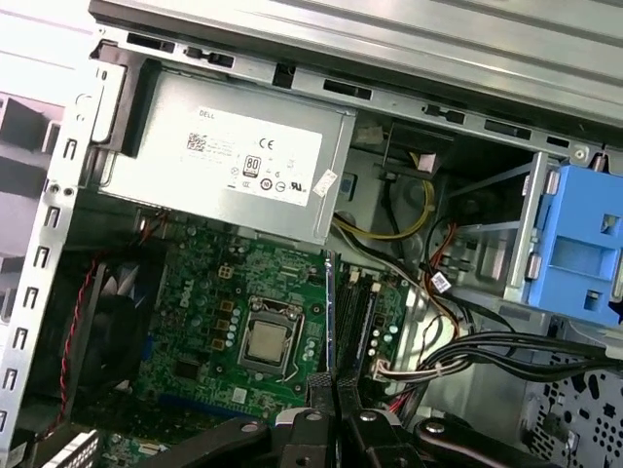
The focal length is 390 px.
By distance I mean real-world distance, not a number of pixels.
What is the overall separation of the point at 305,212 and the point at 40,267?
0.477 feet

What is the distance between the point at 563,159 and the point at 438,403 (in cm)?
25.9

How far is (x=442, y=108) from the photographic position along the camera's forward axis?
213 millimetres

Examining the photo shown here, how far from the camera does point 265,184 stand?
220mm

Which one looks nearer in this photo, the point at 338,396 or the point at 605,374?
the point at 338,396

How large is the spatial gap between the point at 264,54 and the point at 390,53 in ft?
0.224

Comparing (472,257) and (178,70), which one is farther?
(472,257)

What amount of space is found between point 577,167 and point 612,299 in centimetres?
7.5

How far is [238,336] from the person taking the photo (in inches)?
14.07

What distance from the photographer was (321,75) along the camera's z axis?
0.212m

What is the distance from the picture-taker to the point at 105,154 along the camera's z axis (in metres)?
0.218

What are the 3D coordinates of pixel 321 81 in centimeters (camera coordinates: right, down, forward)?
(0.7, -8.6, 21.2)

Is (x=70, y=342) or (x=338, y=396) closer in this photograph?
(x=338, y=396)

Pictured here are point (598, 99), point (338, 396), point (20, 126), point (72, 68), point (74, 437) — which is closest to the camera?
point (338, 396)

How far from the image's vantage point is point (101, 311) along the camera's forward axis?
244 mm

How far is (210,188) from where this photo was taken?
0.221m

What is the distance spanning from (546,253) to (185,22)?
0.232 meters

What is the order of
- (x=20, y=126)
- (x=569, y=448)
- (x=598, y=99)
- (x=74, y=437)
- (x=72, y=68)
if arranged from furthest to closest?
(x=72, y=68), (x=20, y=126), (x=569, y=448), (x=74, y=437), (x=598, y=99)

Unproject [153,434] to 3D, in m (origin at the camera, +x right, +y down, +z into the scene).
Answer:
(-0.120, 0.150, 0.294)

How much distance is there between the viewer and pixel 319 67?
0.209m

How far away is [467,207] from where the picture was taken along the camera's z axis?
0.318 meters

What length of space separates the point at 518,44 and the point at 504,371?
11.92 inches

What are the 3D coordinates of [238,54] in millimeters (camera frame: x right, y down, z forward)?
(-39, -101, 212)
